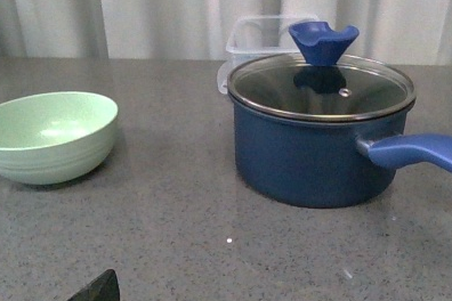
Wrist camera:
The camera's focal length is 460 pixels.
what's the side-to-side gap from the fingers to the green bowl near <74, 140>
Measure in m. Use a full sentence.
Laterally, the green bowl near <74, 140> lies away from the gripper tips by 0.165 m left.
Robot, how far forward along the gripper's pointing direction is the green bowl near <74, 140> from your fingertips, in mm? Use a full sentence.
Looking down the gripper's axis, the fingertips are behind the green bowl near <74, 140> by 272 mm.
